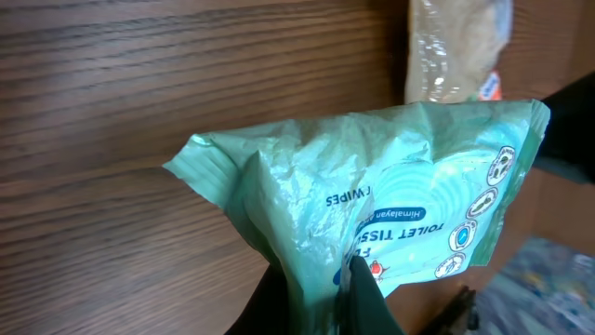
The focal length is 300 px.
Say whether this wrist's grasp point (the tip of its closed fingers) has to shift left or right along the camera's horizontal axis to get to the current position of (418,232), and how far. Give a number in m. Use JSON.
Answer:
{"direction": "right", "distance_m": 0.040}

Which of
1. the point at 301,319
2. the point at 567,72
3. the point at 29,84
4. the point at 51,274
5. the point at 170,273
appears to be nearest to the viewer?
the point at 301,319

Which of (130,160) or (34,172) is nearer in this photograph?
(34,172)

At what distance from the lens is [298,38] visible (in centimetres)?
21.6

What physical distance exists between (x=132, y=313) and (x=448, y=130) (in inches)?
7.98

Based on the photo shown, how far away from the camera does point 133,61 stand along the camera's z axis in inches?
6.15

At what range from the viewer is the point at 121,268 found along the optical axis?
0.575ft

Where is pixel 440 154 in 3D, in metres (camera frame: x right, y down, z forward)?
(0.043, -0.004, 0.091)

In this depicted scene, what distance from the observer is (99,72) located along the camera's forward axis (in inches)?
5.83

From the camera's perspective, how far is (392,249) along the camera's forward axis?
95 mm

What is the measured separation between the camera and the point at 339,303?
6.9 centimetres

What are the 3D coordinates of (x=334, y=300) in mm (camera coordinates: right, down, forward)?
(8, 31, 70)

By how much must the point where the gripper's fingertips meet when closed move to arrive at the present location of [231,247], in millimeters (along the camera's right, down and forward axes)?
(-48, 25, 126)

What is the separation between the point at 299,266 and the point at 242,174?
0.93 inches

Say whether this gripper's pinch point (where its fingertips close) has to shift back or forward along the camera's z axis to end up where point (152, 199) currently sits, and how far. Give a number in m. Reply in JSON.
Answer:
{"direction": "forward", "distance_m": 0.083}

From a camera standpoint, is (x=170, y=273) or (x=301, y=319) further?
(x=170, y=273)

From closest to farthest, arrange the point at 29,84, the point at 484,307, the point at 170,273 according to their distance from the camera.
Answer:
1. the point at 29,84
2. the point at 170,273
3. the point at 484,307

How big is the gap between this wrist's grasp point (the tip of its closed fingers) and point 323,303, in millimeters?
29

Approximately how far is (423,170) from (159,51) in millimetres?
149

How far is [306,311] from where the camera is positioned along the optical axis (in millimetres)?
66

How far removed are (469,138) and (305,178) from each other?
60mm

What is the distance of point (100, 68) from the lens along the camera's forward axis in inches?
5.83

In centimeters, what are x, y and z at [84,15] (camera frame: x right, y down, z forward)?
(-10.0, -7.1, 14.0)

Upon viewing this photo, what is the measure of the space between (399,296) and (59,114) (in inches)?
16.40

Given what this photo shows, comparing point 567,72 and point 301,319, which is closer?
point 301,319

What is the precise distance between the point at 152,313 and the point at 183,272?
0.101 feet

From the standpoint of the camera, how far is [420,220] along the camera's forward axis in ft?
0.316
